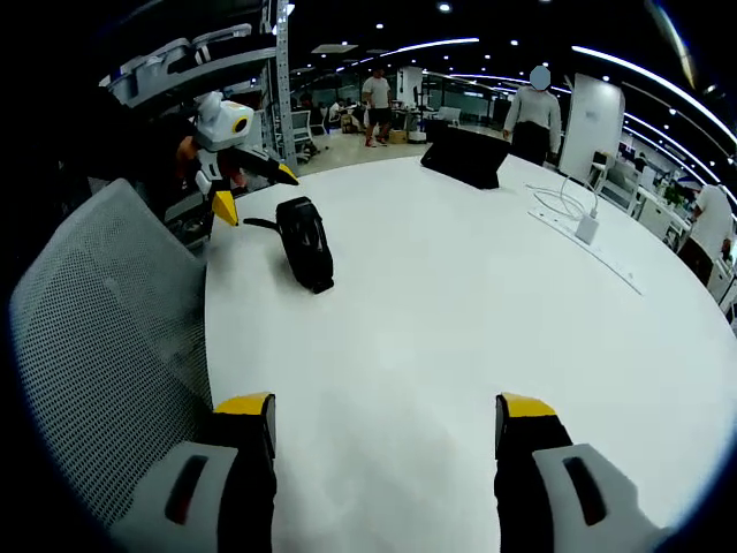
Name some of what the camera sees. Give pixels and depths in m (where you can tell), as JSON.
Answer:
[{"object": "grey mesh chair", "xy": [105, 358]}, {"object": "tape measure", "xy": [305, 242], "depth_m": 0.243}]

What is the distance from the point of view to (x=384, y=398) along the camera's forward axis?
0.583 ft

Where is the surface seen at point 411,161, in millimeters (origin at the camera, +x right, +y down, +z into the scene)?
(102, -363, 667)

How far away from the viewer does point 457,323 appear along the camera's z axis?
0.760 feet

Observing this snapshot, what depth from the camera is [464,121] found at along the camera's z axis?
15.134 ft

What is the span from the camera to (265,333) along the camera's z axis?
224 mm

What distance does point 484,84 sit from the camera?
4.083 metres

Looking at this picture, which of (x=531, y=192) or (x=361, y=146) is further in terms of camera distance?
(x=361, y=146)

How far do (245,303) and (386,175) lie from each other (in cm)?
45.9

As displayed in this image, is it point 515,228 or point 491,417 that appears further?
point 515,228

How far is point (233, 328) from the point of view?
22.7 cm

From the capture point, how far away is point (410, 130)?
4136mm

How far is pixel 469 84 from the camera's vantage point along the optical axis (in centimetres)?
415.1

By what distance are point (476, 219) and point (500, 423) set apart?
1.246 ft

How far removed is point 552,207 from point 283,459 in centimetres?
67.3

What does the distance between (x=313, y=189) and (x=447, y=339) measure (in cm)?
44.1

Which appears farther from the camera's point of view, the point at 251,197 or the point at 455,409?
the point at 251,197

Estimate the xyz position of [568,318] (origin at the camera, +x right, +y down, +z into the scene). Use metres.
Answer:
(0.228, 0.043, 0.226)
